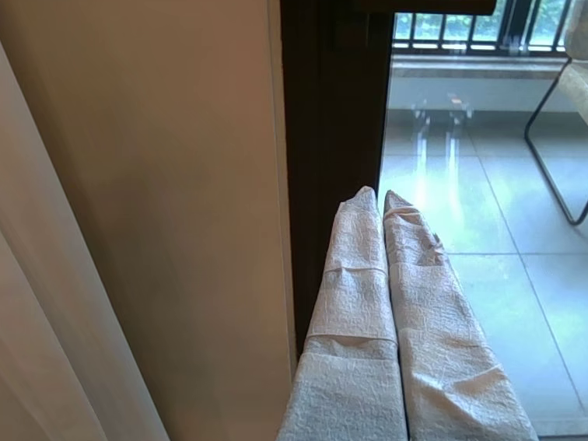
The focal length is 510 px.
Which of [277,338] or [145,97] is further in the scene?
[277,338]

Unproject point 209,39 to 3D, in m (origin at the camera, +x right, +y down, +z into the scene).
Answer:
(-0.065, -0.141, 0.410)

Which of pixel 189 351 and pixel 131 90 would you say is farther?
pixel 189 351

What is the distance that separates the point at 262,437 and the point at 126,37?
627 millimetres

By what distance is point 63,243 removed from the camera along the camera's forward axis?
428 millimetres

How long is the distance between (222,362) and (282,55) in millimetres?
397

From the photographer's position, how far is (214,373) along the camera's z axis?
0.687 meters

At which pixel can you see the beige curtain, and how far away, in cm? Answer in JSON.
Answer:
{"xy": [5, 175], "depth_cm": 38.2}

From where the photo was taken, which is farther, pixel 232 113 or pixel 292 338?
pixel 292 338

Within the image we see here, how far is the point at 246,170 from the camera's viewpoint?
0.484m

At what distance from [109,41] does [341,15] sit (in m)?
0.194

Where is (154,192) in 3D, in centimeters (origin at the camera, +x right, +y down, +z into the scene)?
(-13.3, -2.6, 50.4)

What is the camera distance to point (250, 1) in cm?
39.2

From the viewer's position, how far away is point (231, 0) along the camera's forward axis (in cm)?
39.1

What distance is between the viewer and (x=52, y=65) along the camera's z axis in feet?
1.403

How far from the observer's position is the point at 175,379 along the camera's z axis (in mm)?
699

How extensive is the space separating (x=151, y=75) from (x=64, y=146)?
0.368 ft

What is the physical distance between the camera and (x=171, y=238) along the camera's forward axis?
1.774 feet
